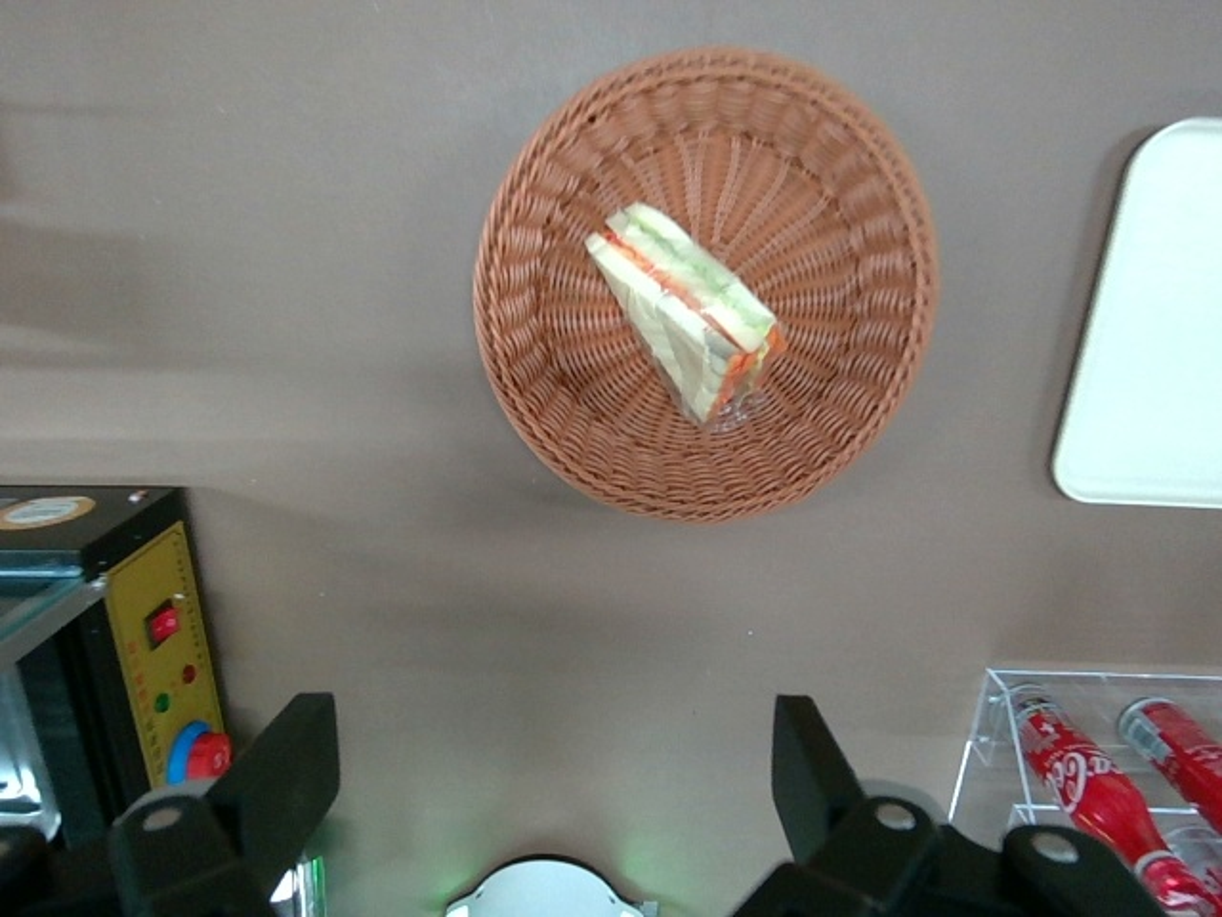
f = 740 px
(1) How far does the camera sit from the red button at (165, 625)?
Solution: 54 centimeters
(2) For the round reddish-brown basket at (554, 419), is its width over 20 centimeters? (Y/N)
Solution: Y
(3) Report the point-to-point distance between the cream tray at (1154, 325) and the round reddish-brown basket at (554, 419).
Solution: 43 centimeters
